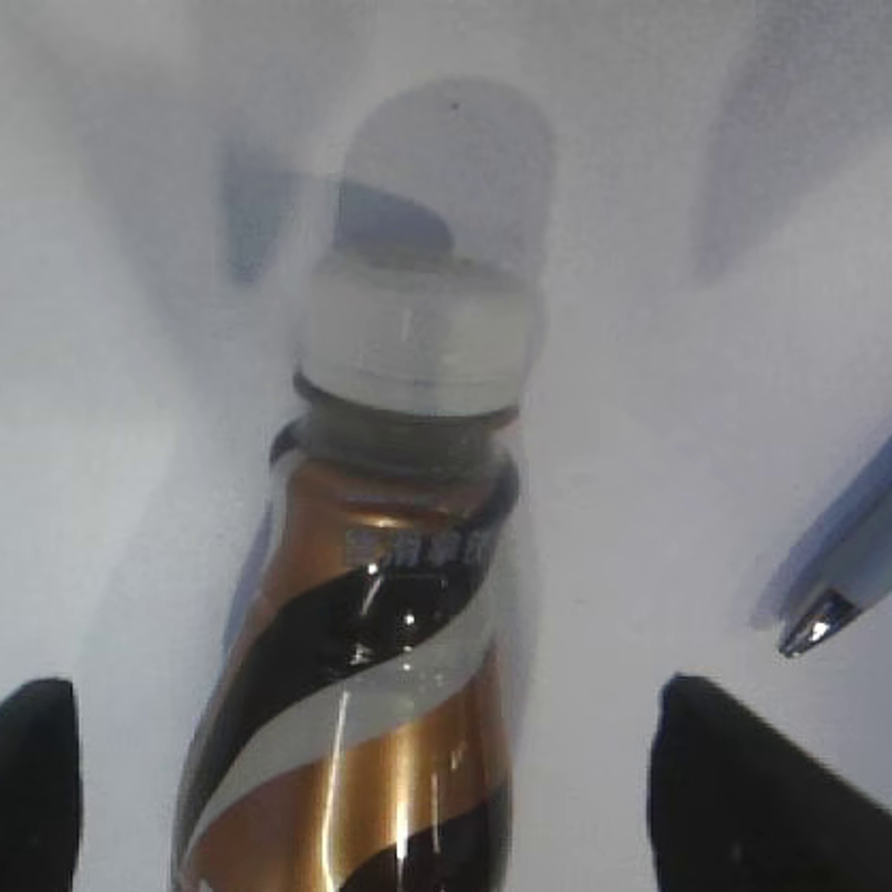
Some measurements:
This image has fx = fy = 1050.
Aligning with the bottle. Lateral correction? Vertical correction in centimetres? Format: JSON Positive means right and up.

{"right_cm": -0.3, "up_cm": -2.5}

